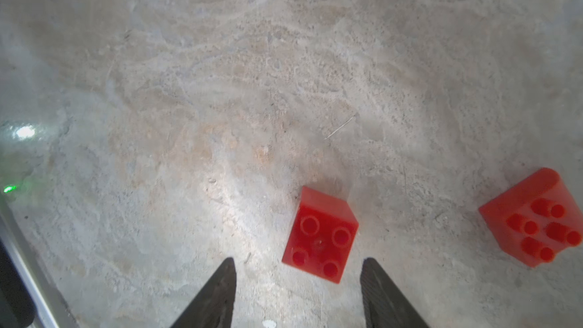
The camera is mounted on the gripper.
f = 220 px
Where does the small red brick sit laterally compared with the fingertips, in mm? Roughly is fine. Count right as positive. +10
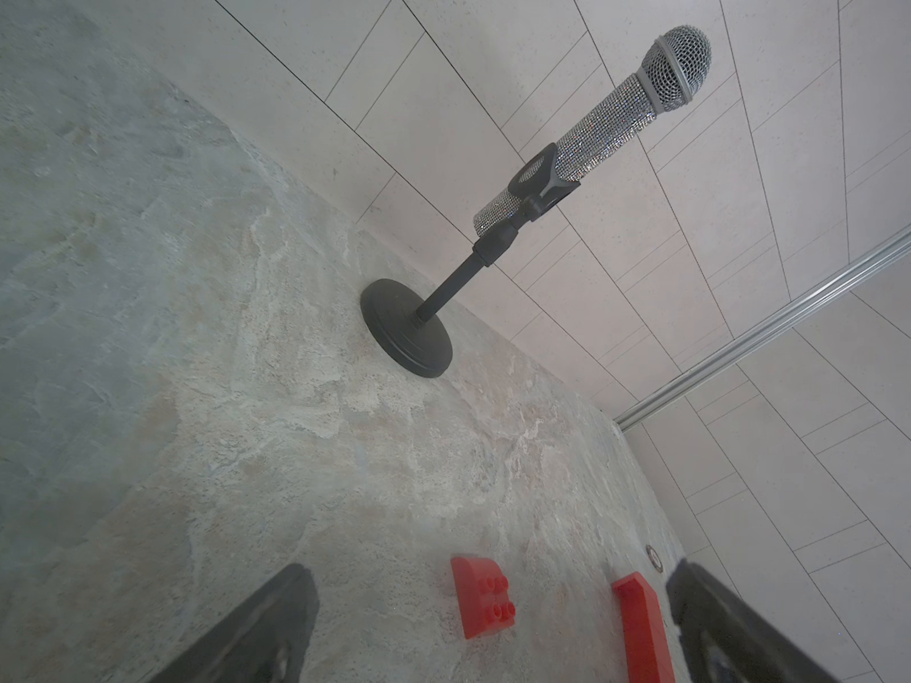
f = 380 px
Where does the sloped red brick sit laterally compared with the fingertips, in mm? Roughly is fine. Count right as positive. -8
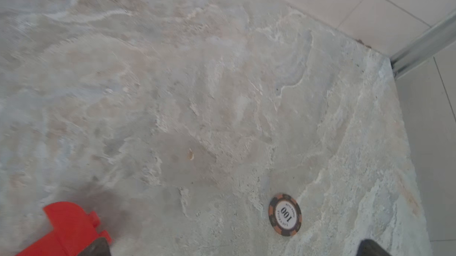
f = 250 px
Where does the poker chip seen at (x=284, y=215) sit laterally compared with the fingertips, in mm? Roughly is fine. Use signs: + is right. +54
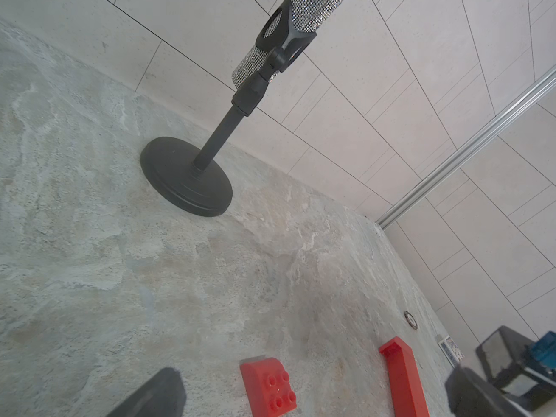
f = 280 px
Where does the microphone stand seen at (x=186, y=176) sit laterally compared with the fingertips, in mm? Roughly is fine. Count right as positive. -147
